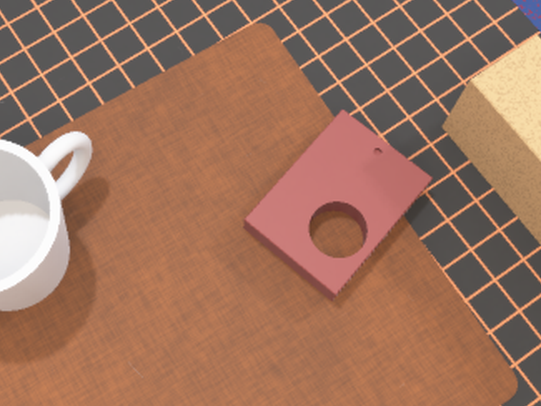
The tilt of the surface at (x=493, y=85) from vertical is 90°.
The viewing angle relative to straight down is 18°.
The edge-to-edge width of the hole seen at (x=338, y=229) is 34 millimetres.
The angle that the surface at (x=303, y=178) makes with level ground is 0°.
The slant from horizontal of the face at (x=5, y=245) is 0°.
